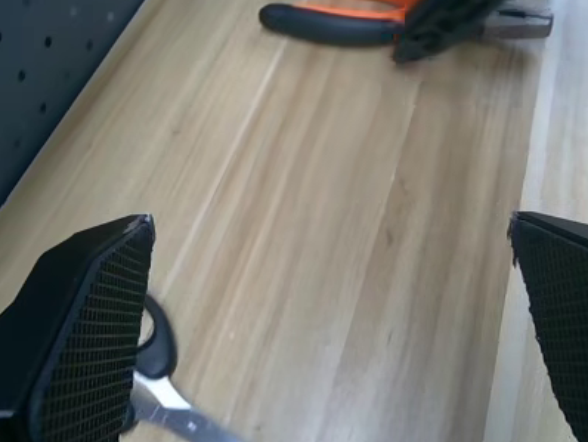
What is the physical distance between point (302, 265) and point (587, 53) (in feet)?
0.627

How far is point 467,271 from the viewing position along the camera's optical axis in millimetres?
249

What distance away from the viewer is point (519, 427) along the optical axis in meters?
0.220

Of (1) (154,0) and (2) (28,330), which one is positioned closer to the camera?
(2) (28,330)

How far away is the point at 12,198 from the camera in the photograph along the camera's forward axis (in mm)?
283

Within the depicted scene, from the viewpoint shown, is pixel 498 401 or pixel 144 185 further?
pixel 144 185

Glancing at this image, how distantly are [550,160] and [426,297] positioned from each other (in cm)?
9.3

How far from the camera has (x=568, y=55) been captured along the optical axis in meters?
0.302

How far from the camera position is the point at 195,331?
246 millimetres

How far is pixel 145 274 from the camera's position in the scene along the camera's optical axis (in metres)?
0.099

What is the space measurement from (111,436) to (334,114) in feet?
0.769

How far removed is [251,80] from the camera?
30.9 centimetres

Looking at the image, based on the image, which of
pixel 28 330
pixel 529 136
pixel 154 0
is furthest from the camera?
pixel 154 0

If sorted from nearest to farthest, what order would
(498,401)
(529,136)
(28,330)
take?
(28,330)
(498,401)
(529,136)

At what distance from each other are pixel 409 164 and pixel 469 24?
7.5cm

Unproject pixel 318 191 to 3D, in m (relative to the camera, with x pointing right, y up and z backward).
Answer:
(0.011, 0.014, -0.273)

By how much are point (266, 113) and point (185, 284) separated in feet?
0.325

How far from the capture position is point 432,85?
29.8 centimetres

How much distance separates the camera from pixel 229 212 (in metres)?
0.272

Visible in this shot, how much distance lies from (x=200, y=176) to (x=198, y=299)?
6.3 centimetres

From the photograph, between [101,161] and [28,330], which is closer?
[28,330]

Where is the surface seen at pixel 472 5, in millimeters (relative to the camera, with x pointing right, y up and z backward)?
(84, 101, -267)

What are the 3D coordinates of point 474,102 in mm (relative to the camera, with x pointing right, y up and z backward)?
(91, 60, -291)
